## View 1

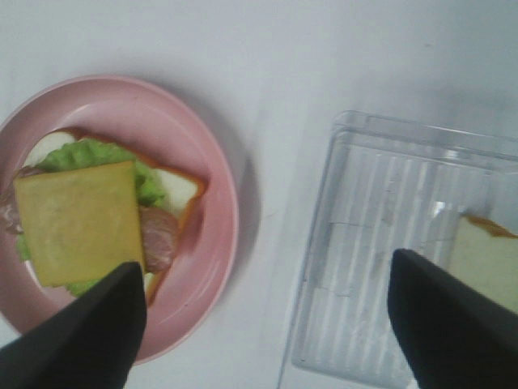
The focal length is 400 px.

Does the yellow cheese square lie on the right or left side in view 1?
Left
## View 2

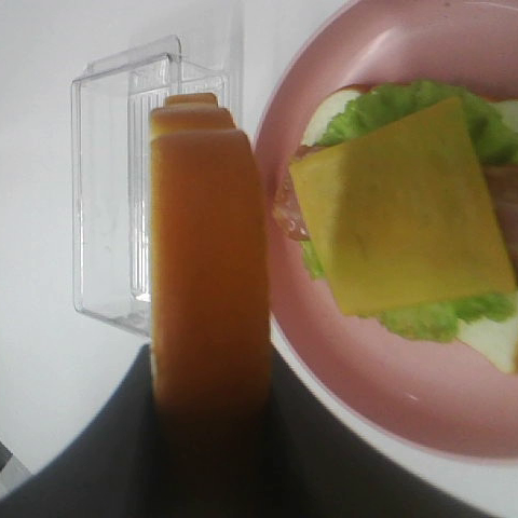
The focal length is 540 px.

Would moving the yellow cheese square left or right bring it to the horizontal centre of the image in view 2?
Left
